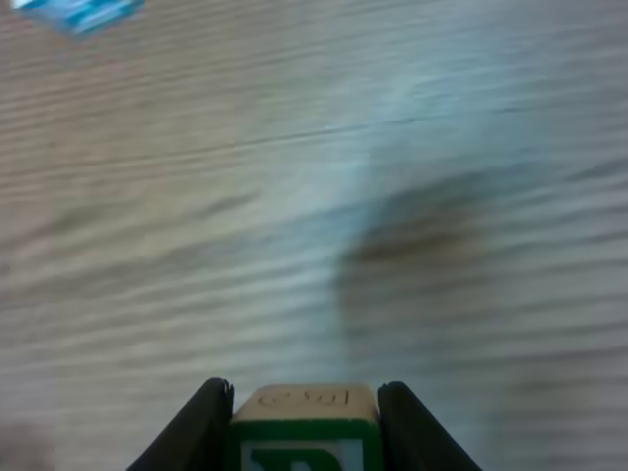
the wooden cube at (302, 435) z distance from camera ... 75 mm
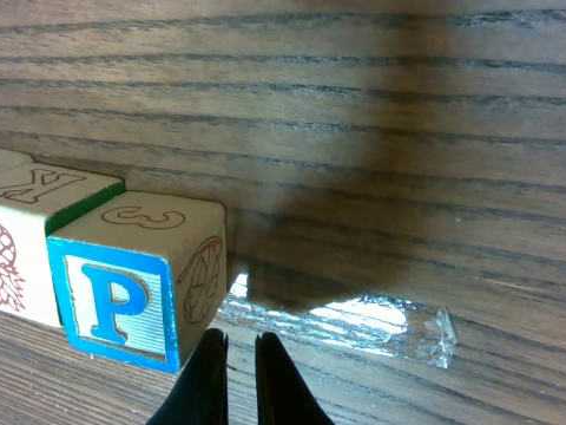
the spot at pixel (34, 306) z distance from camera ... 85 mm
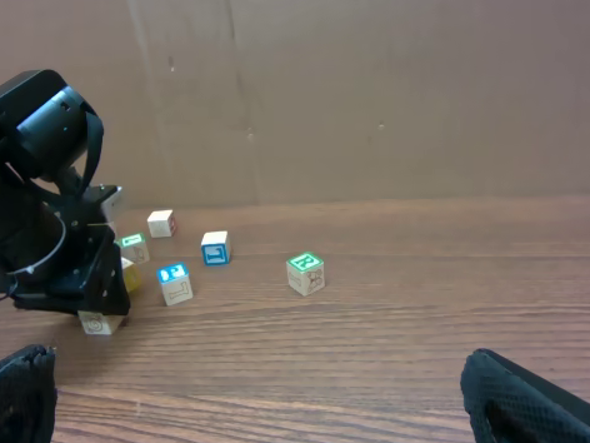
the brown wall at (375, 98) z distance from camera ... 559 mm
